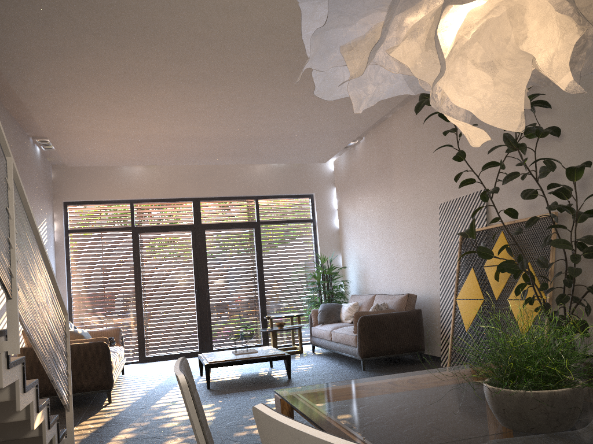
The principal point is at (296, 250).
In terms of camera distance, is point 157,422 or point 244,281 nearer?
point 157,422

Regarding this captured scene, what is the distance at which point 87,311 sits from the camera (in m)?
8.92

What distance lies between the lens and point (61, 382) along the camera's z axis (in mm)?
3594

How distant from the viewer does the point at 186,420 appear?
462 cm

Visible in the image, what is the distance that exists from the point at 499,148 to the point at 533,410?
4.61m

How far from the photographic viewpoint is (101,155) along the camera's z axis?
317 inches

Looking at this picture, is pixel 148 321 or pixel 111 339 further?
pixel 148 321

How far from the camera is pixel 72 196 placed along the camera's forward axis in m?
8.86

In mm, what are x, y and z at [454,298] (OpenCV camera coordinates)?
(1804, 555, 5864)

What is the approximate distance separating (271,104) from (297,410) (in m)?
5.32

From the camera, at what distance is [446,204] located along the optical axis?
6329mm

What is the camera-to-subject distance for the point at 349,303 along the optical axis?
26.7ft

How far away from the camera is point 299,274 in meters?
9.97

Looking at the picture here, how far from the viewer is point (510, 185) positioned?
17.0 feet

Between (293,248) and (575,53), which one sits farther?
(293,248)

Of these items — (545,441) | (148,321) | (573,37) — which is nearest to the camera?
(545,441)

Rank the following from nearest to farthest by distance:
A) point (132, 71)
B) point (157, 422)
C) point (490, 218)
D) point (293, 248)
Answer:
point (157, 422) < point (132, 71) < point (490, 218) < point (293, 248)

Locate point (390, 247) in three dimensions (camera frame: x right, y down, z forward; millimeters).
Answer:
(1454, -38, 7923)

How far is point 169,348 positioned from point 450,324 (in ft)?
17.2

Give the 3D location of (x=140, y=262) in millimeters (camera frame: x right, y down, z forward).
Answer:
(-2788, 215, 9161)

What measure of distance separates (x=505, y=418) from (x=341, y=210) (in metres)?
8.71

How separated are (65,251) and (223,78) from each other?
4.91 m

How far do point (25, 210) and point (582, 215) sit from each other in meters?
3.72
